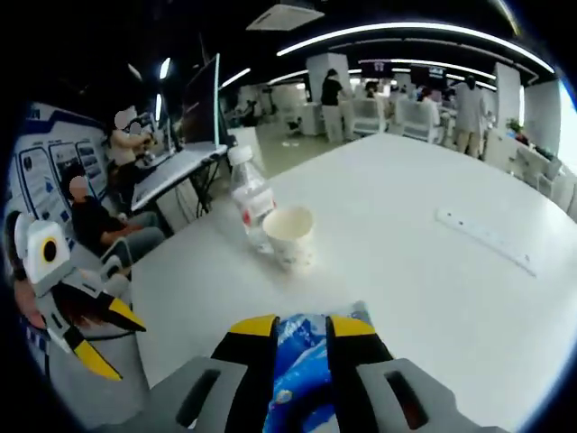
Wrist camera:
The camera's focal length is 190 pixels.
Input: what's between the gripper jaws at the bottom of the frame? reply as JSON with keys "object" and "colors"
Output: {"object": "packet", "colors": ["blue", "white"]}
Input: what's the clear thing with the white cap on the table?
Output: It's a plastic bottle with a red and white label.
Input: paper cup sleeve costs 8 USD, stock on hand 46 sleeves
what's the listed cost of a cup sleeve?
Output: 8 USD
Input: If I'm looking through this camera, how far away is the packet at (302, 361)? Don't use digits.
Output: fifteen centimetres
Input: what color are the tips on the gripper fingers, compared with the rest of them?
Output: yellow tips, black behind
